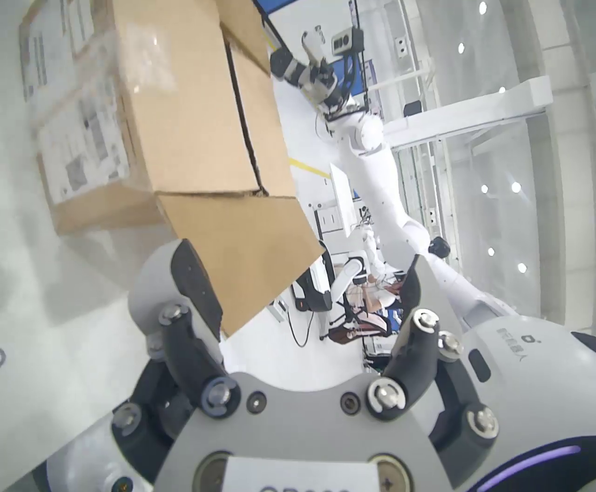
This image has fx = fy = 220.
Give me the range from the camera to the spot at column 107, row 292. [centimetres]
About 24.7 centimetres.
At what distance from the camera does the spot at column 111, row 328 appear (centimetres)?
About 25.2 centimetres.
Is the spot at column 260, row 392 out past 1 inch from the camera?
Yep.
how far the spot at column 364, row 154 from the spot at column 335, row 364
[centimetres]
About 312.4 centimetres.
